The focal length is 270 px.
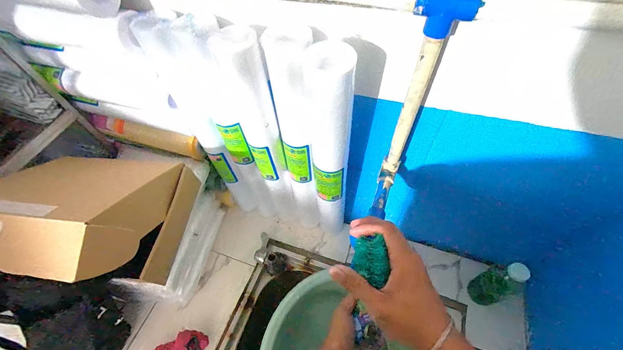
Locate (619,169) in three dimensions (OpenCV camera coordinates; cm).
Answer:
(44.9, -0.8, 39.8)

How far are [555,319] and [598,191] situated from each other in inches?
8.79

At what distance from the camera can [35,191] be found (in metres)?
0.51

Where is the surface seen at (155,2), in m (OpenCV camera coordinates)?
(-0.219, -0.243, 0.384)

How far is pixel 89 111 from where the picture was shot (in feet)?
1.97

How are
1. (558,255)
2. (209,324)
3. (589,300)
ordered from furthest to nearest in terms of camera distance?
(209,324)
(558,255)
(589,300)

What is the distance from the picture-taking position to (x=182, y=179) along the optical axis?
50.1 centimetres

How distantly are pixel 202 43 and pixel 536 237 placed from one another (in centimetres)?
63.7

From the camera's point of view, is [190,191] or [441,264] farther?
[441,264]

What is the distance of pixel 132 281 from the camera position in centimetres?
52.6

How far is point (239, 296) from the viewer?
649mm

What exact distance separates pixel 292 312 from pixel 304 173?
0.28 m

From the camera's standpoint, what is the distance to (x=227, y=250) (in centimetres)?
71.1

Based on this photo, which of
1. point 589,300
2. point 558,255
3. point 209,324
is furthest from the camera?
point 209,324

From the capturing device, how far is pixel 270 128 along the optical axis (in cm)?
43.8

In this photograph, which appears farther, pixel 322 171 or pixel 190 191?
pixel 190 191

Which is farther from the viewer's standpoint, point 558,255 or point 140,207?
point 558,255

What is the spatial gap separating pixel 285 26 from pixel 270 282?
567 millimetres

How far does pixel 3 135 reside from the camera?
1.739 feet

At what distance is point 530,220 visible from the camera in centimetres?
50.8

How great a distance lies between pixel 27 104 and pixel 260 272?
59.5 cm

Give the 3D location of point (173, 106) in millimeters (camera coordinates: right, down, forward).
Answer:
(-249, -123, 492)

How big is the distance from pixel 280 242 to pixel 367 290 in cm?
43.4
